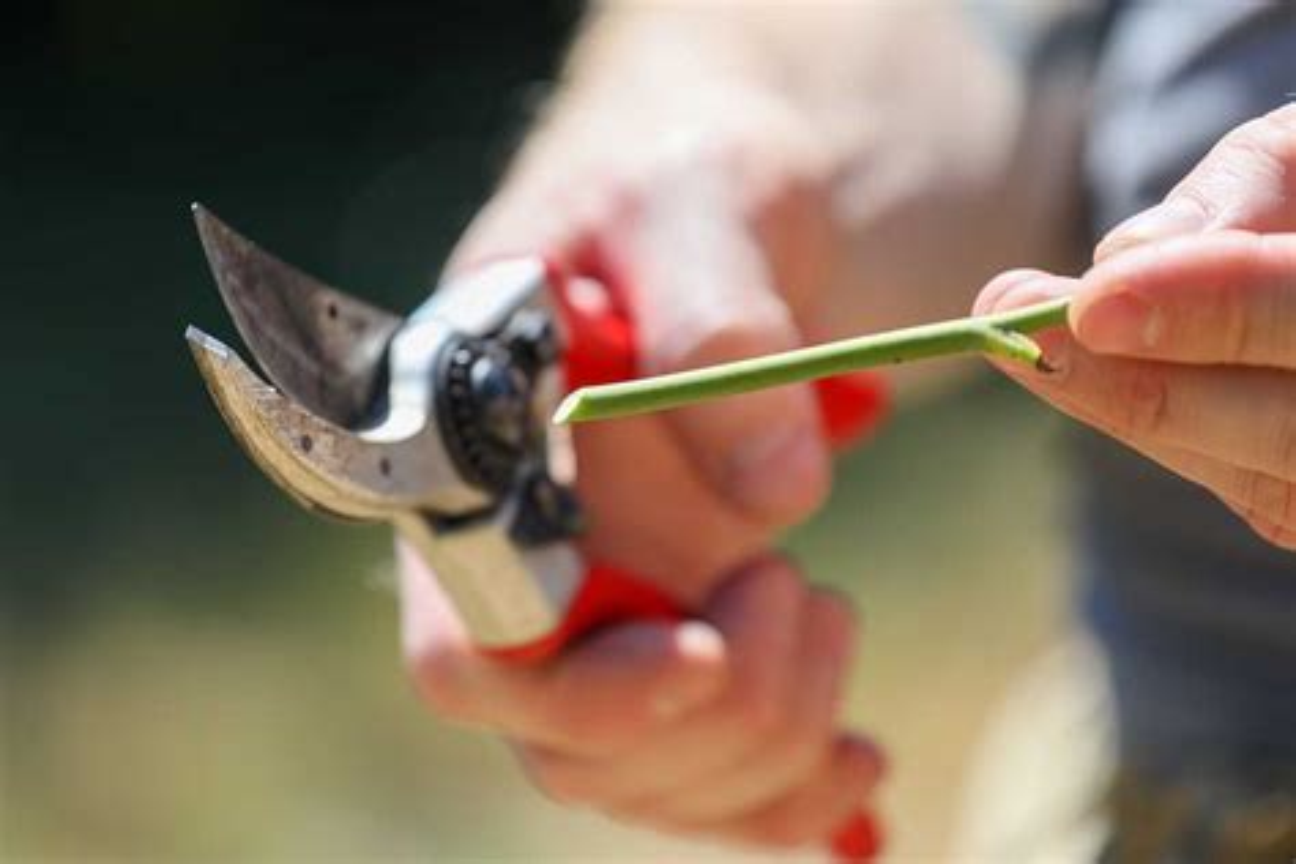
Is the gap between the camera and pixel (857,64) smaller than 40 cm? no
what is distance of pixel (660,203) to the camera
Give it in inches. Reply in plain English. The depth of pixel (660,203) is 26.9 in.
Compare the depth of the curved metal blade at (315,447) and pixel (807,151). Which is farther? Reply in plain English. Ranking the curved metal blade at (315,447) and pixel (807,151) by depth, the farther comes out as pixel (807,151).
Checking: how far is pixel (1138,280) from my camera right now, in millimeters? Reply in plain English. Along the camera's viewing axis, pixel (1138,280) is 480 mm out.
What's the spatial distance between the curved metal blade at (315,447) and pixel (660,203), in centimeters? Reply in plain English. The distance from the curved metal blade at (315,447) to pixel (660,203) is 15.9 cm.
